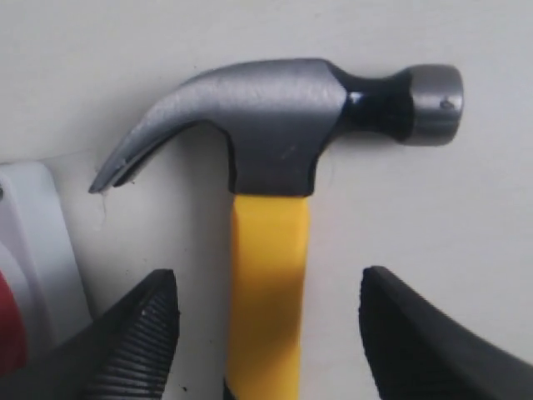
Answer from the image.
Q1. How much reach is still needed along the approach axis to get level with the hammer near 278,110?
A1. Approx. 1.5 centimetres

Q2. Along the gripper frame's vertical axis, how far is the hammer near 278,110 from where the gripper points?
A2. 5.3 centimetres up

